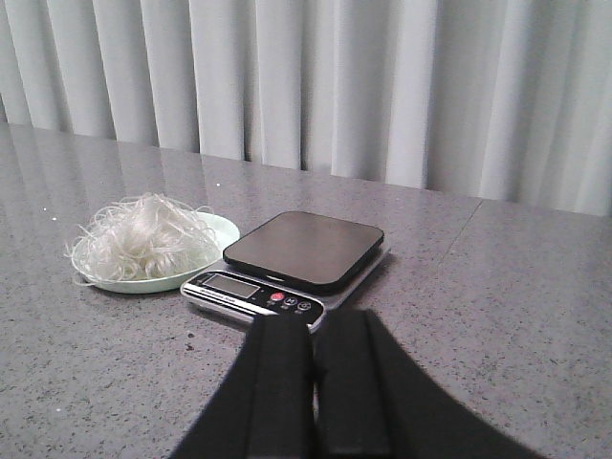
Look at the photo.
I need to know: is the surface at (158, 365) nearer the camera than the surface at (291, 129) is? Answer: Yep
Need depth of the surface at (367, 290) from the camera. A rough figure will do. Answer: 49 centimetres
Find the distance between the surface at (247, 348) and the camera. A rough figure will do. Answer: 9 centimetres
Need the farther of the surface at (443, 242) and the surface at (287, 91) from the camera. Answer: The surface at (287, 91)
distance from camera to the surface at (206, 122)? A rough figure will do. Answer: 96 centimetres
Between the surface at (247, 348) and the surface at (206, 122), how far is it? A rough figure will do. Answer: 92 centimetres
